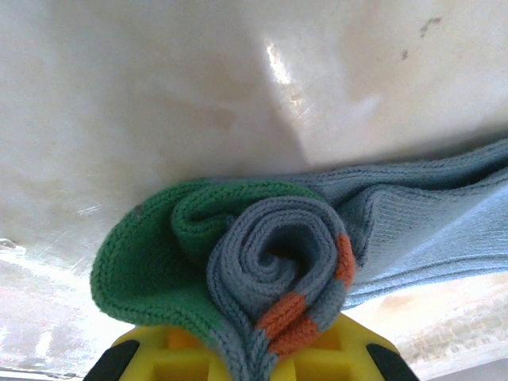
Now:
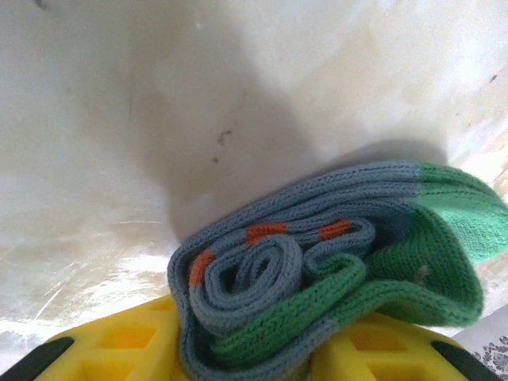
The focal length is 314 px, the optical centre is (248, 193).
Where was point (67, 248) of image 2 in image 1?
[224, 120]
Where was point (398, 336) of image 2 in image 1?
on the gripper
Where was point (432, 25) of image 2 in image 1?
out of view
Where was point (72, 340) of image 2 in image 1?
on the gripper
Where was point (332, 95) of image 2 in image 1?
out of view
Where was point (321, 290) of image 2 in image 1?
moved
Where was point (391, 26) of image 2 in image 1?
out of view
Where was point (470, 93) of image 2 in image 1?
out of view
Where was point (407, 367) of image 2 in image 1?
on the gripper
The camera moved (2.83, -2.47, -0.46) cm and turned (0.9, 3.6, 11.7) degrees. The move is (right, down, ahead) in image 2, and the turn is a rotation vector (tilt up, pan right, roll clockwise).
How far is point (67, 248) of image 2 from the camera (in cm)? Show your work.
Same point in image 1: (224, 120)
Lens distortion: small
Corrected for the turn = (224, 120) rotated by (-0.9, -3.6, -11.7) degrees = (190, 133)
Shift in x = 190 - 67 = 123 px
Pixels from centre = 190 - 248 = -58 px
Depth = (focal length * move right - pixels from centre * move ahead) / shift = (314 * 2.83 - (-58) * (-0.46)) / 123 = (888.62 - 26.68) / 123 = 861.94 / 123 = 7.0 cm
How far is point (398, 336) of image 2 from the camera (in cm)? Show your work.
Same point in image 1: it moves with the camera, so can't triangulate
Estimated depth ~ 6.7 cm
